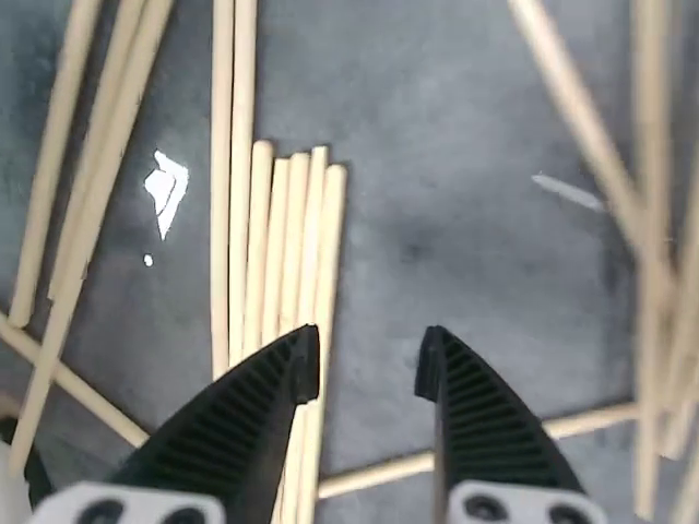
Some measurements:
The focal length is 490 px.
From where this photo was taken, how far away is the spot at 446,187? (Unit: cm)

It's 14.3 centimetres away.

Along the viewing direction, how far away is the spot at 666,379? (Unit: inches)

It's 6.2 inches away.

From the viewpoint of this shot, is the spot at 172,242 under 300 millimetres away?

Yes.

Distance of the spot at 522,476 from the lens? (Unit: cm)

Close to 8.2 centimetres.

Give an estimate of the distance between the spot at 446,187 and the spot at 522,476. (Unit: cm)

Roughly 8.4 centimetres.

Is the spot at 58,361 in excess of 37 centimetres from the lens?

No.

